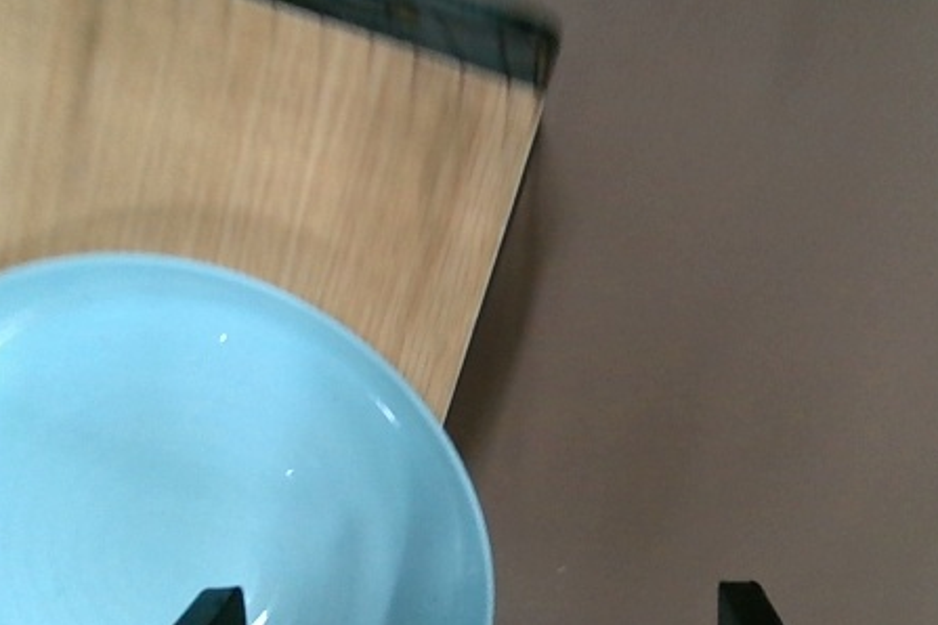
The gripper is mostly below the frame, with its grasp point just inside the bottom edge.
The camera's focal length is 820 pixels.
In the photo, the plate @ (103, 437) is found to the left of the gripper.
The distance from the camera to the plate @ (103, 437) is 22.1cm.
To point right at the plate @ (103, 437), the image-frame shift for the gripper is up.
